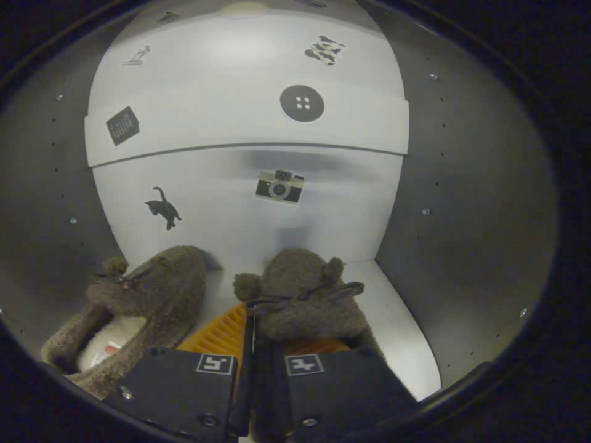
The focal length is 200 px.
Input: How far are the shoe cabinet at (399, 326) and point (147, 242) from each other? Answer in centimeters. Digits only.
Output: 28.6
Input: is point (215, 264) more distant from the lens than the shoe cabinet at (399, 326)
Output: yes
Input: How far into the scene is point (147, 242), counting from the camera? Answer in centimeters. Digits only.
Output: 17.4
